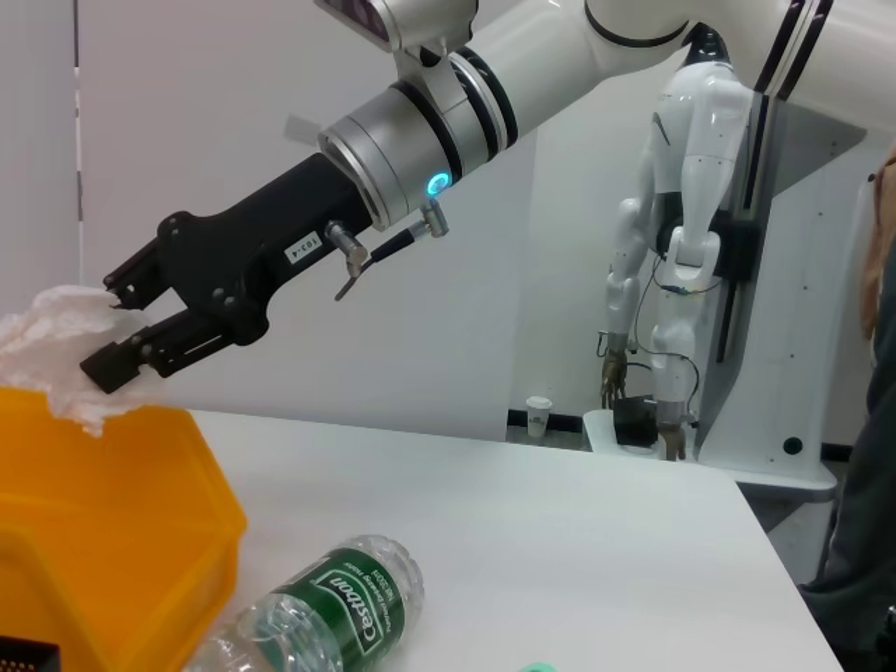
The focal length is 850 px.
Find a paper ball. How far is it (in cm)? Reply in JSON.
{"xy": [49, 352], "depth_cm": 42.1}
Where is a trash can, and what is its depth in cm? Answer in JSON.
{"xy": [114, 525], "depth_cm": 46.3}
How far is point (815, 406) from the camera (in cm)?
191.1
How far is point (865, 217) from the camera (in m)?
1.89
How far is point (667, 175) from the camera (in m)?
1.93
